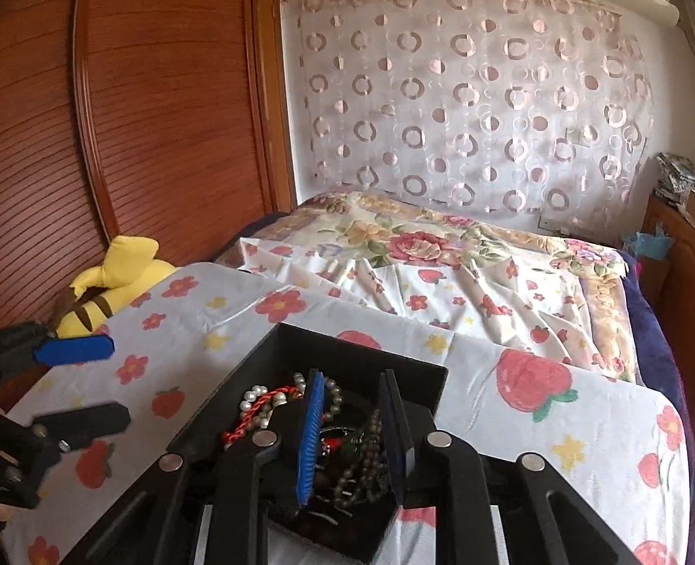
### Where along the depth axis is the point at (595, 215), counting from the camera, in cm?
140.7 cm from the camera.

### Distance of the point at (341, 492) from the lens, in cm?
Close to 15.0 cm.

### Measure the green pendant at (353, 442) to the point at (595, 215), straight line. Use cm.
My estimate is 201.5 cm.

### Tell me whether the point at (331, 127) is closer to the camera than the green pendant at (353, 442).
no

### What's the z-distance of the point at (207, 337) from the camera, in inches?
Somewhere near 11.8 in.

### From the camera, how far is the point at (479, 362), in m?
Depth: 0.250 m.

